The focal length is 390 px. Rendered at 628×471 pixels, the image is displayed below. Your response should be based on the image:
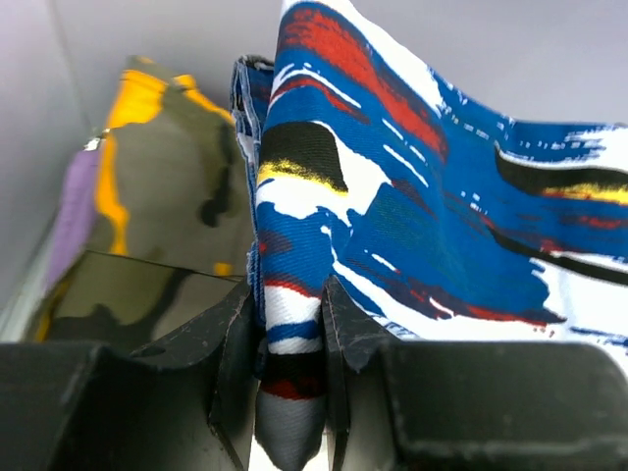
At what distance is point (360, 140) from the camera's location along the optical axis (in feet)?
0.517

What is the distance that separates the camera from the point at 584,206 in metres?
0.229

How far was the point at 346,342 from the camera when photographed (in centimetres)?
8.1

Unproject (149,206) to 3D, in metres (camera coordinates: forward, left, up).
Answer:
(0.294, 0.120, 0.025)

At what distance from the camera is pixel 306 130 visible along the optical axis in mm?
129

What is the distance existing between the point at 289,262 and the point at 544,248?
0.187 meters

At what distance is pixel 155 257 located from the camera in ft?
0.924

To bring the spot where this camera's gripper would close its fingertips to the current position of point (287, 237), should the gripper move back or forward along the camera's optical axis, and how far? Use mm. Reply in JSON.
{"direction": "back", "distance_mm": 35}

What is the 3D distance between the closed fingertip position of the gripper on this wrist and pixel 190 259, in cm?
17.0

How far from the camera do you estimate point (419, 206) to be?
185 millimetres

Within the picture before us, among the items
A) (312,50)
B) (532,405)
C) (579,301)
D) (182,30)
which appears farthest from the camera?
(182,30)

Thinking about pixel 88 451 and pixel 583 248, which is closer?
pixel 88 451

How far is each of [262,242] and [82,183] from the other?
277 mm

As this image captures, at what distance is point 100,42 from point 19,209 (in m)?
0.165

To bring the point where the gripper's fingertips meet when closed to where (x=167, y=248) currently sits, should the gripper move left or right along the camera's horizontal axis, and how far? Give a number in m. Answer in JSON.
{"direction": "left", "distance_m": 0.099}

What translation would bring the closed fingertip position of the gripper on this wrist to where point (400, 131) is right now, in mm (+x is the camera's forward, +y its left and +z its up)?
(34, -50, 68)

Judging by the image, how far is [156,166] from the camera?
0.298 m

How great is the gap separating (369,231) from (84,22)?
30.1cm

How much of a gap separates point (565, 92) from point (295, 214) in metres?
0.326

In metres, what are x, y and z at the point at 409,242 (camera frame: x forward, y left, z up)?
(0.177, -0.047, -0.002)

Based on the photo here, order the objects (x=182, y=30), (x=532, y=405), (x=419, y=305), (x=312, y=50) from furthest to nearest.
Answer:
(x=182, y=30)
(x=419, y=305)
(x=312, y=50)
(x=532, y=405)

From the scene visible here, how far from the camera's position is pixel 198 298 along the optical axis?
29.4cm

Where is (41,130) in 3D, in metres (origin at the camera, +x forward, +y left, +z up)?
(0.326, 0.226, 0.093)

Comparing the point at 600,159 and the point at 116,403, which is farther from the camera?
the point at 600,159

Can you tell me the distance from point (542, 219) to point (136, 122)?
0.957 ft

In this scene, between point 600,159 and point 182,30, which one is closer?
point 600,159

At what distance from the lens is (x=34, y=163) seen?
336 millimetres
